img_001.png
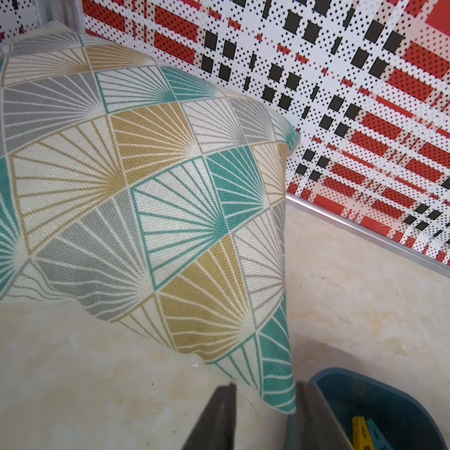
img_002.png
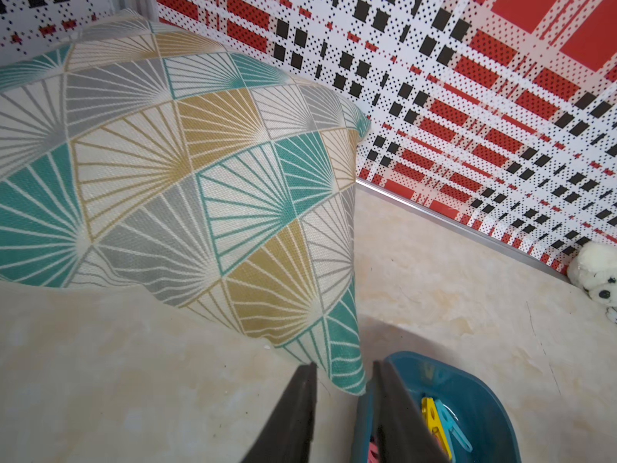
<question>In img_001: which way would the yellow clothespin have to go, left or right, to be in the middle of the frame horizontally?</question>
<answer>Left.</answer>
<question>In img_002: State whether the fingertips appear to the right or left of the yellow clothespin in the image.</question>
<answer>Left.</answer>
